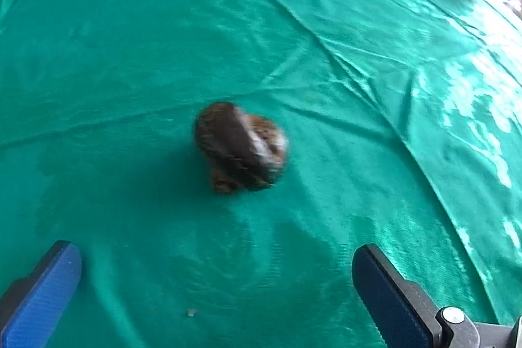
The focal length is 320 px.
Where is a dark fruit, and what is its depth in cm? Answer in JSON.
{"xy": [242, 146], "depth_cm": 11.4}
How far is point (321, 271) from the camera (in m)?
0.115
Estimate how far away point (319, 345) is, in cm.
9.8
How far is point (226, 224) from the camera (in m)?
0.125
